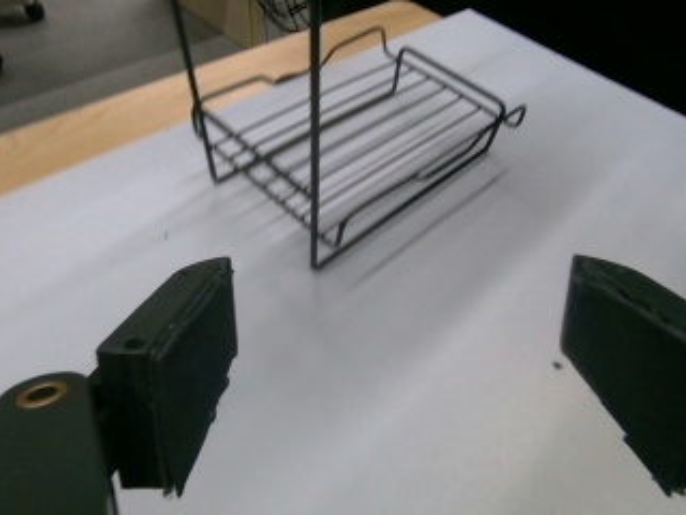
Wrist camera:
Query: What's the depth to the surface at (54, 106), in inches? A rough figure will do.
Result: The depth is 54 in.
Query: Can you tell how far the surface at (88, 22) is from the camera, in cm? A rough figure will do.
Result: It's about 167 cm away.
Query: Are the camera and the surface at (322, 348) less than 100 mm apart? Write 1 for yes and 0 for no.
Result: 0
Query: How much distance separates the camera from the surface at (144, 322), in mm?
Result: It's roughly 73 mm from the lens.
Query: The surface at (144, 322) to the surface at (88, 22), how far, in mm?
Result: I get 2015 mm.
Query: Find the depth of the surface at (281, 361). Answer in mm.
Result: Around 255 mm.
